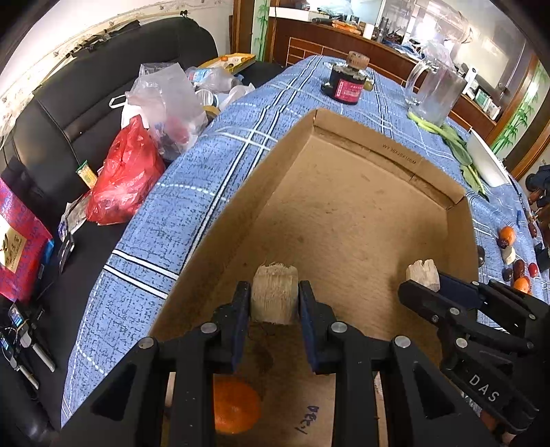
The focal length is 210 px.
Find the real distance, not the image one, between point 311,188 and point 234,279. Around 10.1cm
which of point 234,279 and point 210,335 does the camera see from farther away Point 234,279
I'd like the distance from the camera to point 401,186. Around 20.1cm
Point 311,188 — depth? Around 18.1cm
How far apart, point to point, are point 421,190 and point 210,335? Around 25.1cm
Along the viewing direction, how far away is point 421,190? Around 20.0cm
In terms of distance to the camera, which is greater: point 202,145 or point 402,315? Point 202,145
